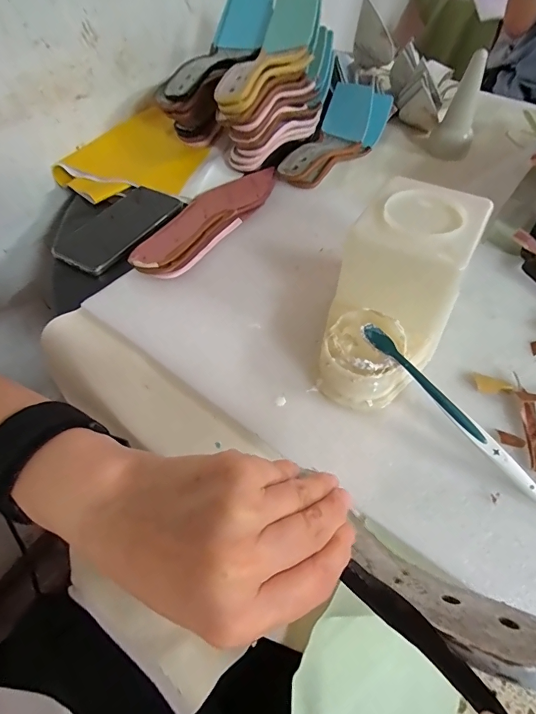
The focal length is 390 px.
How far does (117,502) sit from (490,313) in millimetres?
402

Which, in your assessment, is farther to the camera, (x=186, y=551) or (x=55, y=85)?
(x=55, y=85)

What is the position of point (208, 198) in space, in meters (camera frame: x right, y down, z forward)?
(-0.082, -0.217, 0.539)

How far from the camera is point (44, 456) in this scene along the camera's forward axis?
0.617 ft

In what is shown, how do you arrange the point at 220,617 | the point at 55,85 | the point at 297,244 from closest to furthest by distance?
1. the point at 220,617
2. the point at 297,244
3. the point at 55,85

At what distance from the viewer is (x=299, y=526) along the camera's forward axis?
0.16m

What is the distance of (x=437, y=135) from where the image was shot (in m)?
0.62

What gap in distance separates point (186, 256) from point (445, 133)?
1.543 ft

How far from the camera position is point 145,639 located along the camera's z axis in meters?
0.35

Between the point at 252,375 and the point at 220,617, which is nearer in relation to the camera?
the point at 220,617

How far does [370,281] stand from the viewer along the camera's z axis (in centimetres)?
34.1

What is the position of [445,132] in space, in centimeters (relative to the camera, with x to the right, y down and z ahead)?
(27.8, -35.2, 61.7)

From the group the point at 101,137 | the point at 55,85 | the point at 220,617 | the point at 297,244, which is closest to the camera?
the point at 220,617

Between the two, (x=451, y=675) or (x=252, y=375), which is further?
(x=252, y=375)

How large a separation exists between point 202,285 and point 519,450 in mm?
338

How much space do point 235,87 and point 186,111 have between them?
0.10m

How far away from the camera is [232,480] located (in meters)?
0.15

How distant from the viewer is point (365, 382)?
0.32 m

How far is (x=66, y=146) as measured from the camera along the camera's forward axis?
609 mm

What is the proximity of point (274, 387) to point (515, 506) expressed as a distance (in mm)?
211

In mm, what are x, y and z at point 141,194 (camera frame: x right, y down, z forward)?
(-233, -300, 725)

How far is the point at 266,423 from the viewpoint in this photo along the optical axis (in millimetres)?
342

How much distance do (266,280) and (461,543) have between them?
0.31 metres
